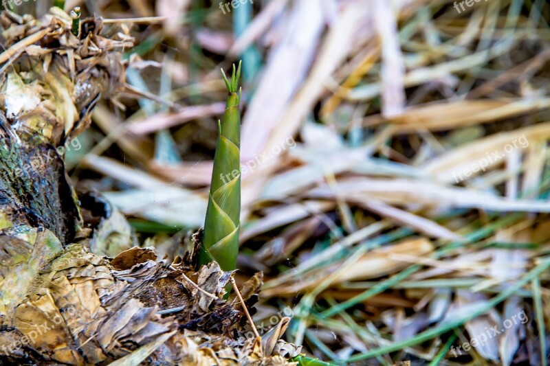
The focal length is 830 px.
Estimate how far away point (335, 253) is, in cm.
115.8
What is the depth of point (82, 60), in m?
0.833
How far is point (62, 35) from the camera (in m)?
0.817
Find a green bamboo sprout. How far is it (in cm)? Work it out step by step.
Pixel: (225, 185)
Edge pixels: (221, 268), (234, 66)
Apparent size = √((234 - 221)² + (268 - 66)²) = 202 px
Real size ≈ 19.0 cm
Distance = focal length · real size / apparent size = 830 · 19.0 / 202 = 78.1 cm
